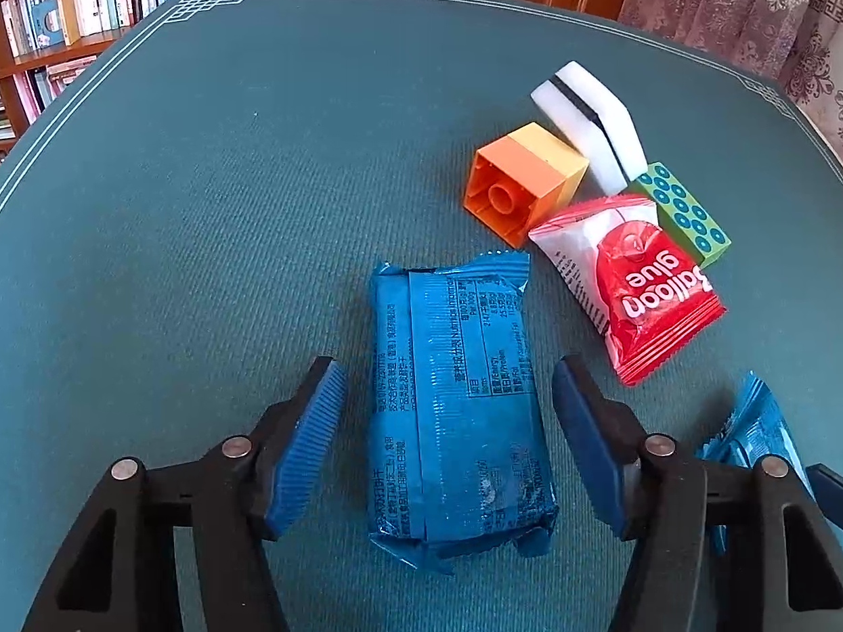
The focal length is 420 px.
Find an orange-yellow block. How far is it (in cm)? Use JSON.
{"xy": [525, 174], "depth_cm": 15.1}
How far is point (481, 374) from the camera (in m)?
0.115
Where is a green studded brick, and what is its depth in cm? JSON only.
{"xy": [683, 216], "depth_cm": 17.8}
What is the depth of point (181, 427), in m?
0.105
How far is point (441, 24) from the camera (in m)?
0.301
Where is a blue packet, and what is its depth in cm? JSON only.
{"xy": [461, 479], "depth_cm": 9.6}
